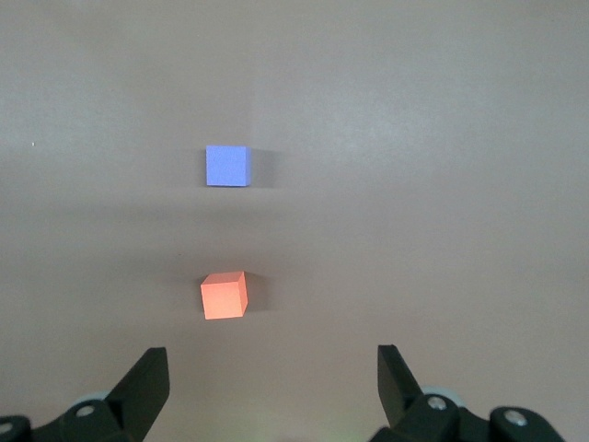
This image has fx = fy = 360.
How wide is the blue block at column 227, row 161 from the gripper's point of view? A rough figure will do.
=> 7 cm.
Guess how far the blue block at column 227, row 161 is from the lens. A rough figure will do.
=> 54 cm.
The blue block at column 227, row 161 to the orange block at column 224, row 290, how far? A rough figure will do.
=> 21 cm.
